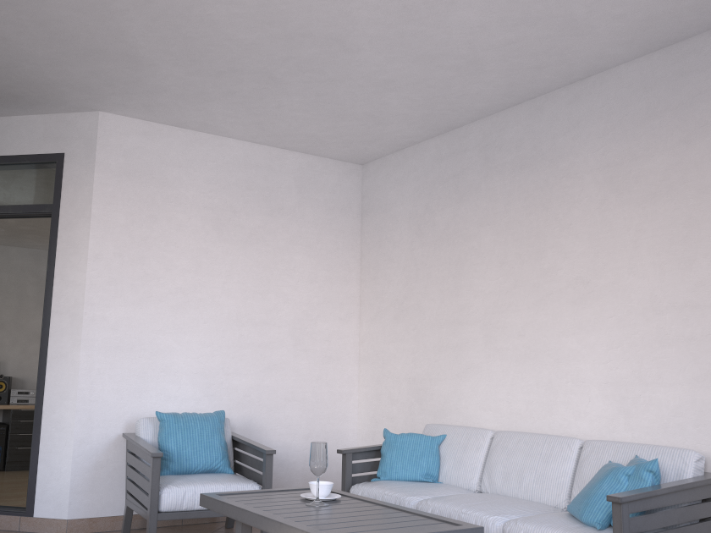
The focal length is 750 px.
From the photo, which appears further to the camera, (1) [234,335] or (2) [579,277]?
(1) [234,335]

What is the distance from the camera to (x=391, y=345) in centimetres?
596

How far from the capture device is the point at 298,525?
118 inches

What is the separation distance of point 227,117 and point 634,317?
3.05 m

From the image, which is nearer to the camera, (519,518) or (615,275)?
(519,518)

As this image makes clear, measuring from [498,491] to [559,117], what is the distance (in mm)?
2326

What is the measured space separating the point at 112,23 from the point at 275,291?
8.46 feet

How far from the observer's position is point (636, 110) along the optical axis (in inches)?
169

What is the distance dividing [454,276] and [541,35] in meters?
1.93

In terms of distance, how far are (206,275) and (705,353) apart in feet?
11.2

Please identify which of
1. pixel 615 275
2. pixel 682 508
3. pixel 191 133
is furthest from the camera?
pixel 191 133

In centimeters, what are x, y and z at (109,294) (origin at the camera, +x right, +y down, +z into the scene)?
(-172, 20, 519)

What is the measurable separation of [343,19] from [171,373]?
2.84 metres

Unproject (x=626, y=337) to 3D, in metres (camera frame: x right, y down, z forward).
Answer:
(1.50, 0.39, 4.21)

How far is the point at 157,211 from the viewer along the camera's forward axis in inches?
215

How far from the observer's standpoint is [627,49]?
4213mm

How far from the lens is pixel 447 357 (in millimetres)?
5410

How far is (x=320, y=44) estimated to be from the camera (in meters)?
4.18

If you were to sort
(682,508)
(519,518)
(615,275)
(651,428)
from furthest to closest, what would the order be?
(615,275) > (651,428) > (519,518) > (682,508)

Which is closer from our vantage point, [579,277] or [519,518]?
[519,518]

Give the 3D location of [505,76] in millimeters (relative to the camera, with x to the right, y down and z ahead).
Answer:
(917, -1162, 4604)

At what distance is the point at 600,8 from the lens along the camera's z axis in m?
3.76

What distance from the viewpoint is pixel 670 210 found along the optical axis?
13.3 ft
